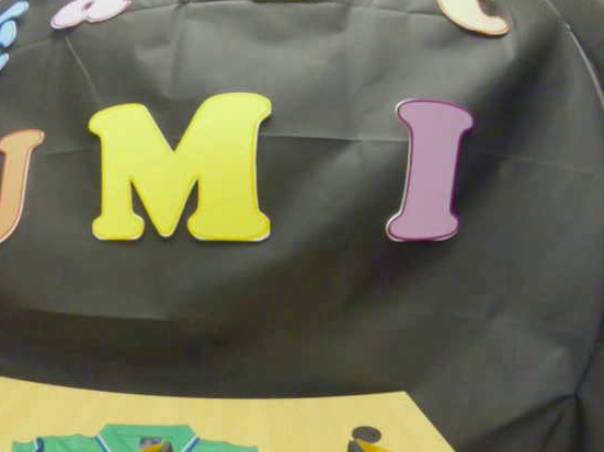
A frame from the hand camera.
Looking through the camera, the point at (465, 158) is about 25.3 inches away.
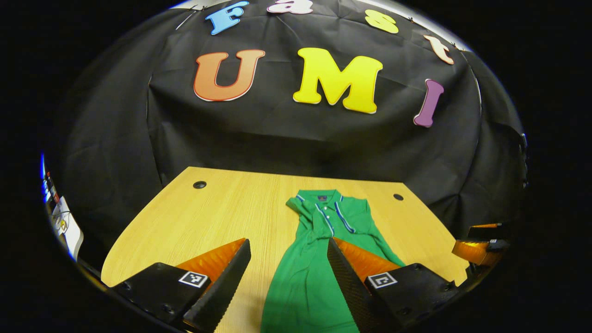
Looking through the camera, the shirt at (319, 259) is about 10.1 inches away.
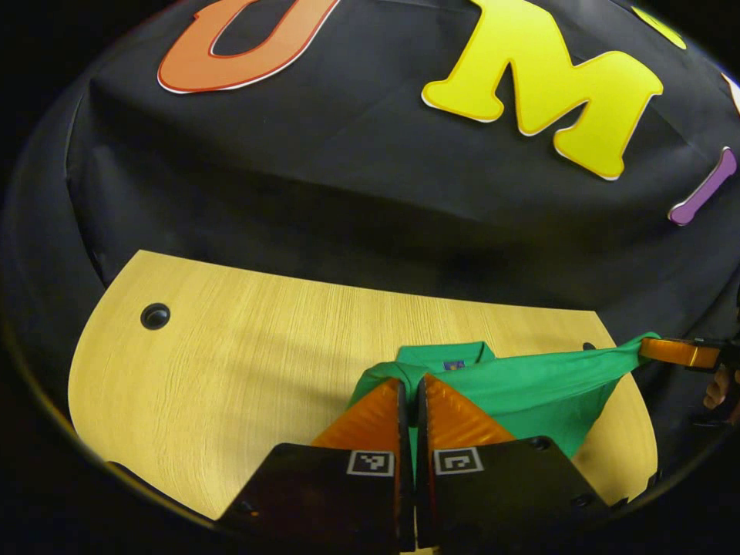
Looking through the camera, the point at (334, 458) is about 2.6 inches away.
